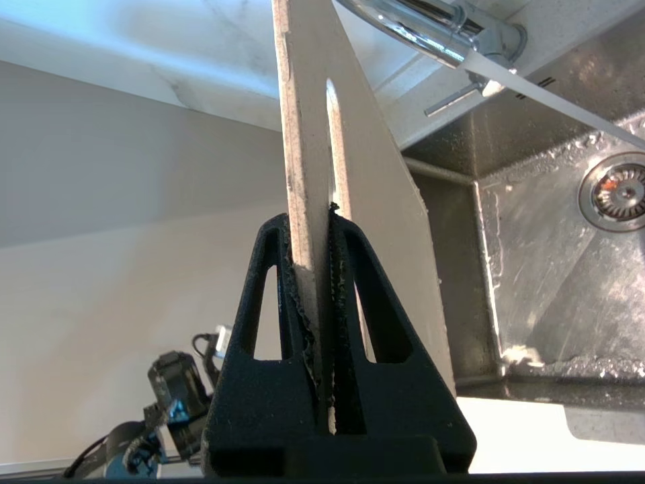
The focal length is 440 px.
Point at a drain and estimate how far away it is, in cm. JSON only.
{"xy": [627, 185], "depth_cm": 61.3}
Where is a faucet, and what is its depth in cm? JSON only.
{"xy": [397, 19], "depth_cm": 33.4}
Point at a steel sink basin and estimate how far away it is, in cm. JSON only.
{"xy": [568, 291], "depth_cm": 66.5}
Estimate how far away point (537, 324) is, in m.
0.697
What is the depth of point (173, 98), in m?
0.756
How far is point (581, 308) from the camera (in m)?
0.644
